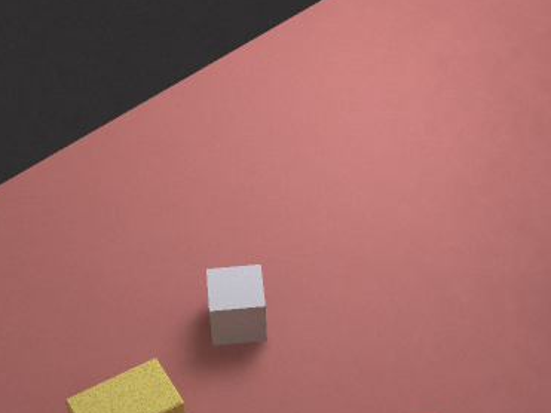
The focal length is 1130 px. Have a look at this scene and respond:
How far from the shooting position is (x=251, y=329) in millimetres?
1207

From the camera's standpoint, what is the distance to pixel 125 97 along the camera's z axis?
2918 mm

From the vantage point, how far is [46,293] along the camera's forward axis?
127.9cm

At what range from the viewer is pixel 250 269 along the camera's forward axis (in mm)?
1218

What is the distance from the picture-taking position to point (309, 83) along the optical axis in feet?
5.003

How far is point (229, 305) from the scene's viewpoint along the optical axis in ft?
3.885

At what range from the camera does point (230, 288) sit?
1.200m
